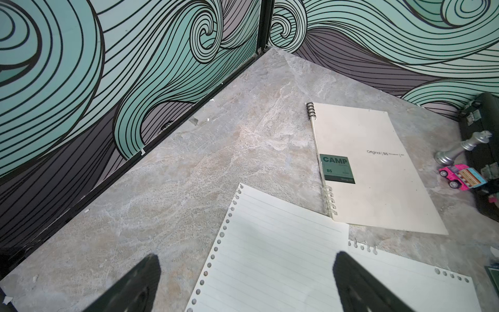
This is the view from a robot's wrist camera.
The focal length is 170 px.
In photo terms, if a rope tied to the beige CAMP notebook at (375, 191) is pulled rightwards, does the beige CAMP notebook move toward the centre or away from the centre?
away from the centre

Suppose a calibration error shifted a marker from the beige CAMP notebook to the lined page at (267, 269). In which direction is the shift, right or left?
left

